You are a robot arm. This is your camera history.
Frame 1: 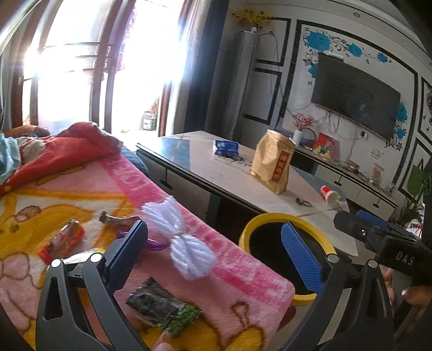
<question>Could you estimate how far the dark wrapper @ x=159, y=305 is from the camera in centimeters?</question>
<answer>roughly 13.3cm</answer>
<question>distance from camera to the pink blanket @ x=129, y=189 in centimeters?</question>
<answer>roughly 32.6cm</answer>
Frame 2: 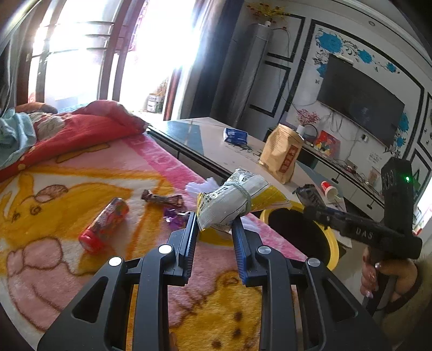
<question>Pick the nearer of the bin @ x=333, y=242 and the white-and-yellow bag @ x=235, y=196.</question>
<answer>the white-and-yellow bag</answer>
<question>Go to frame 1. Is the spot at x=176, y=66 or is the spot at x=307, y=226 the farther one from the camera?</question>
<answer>the spot at x=176, y=66</answer>
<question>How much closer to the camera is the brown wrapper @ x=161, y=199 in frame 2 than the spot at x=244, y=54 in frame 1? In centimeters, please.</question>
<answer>142.2cm</answer>
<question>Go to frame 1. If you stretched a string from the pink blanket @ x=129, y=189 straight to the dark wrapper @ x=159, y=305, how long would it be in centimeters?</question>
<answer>roughly 25.7cm</answer>
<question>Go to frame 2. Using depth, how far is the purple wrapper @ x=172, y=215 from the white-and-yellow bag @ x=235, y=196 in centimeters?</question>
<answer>roughly 16.2cm</answer>
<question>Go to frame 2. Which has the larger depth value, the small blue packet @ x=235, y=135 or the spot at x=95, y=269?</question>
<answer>the small blue packet @ x=235, y=135</answer>
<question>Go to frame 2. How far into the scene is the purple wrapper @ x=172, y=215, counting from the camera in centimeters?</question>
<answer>roughly 25.0cm</answer>
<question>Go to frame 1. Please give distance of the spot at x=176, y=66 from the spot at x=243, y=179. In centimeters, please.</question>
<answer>roughly 156.4cm</answer>
